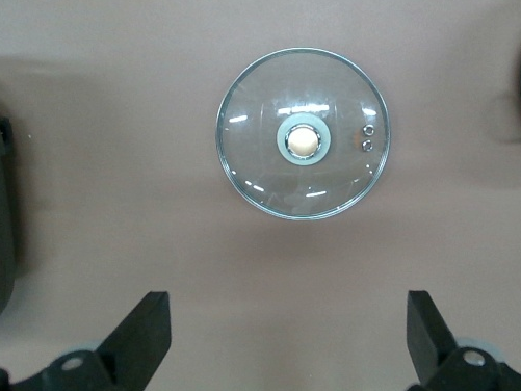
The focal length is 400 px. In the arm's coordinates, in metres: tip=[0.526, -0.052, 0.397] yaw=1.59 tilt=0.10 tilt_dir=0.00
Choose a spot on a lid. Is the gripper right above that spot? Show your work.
Lid: at (304, 130)
Going straight down, the gripper lands at: (307, 145)
Error right in the image ≈ -0.005 m
Error up in the image ≈ 0.018 m
Image right, in the arm's axes = (cos(yaw), sin(yaw)) = (cos(1.59), sin(1.59)) = (-0.019, 1.000)
Image up, in the arm's axes = (-sin(yaw), cos(yaw)) = (-1.000, -0.019)
Move = error right * image right + error up * image up = -0.005 * (-0.019, 1.000) + 0.018 * (-1.000, -0.019) = (-0.018, -0.005) m
Goal = tip + move = (0.526, -0.052) + (-0.018, -0.005) = (0.508, -0.057) m
Length of the move = sqrt((-0.018)^2 + (-0.005)^2) = 0.019 m
Lined up (within 0.02 m)? 0.019 < 0.02, so yes
